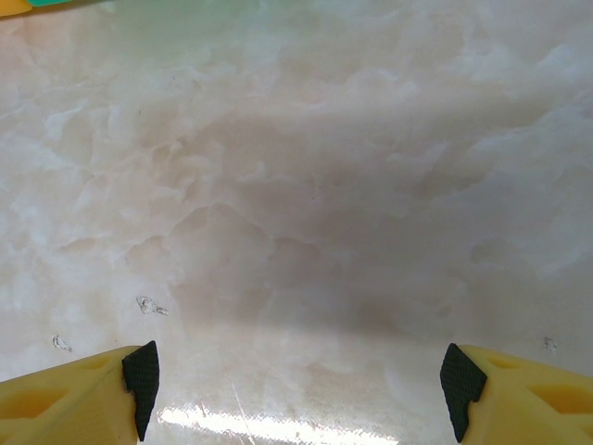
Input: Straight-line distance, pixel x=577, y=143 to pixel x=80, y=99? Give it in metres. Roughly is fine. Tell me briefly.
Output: distance from pixel x=577, y=143 to pixel x=80, y=99 is roughly 0.21 metres
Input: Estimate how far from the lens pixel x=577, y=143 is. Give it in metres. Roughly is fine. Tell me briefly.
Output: From where the picture was taken, pixel x=577, y=143 is about 0.12 metres away.
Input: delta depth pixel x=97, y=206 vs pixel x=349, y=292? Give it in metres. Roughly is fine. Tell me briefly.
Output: Depth-wise, pixel x=97, y=206 exceeds pixel x=349, y=292 by 0.03 metres.
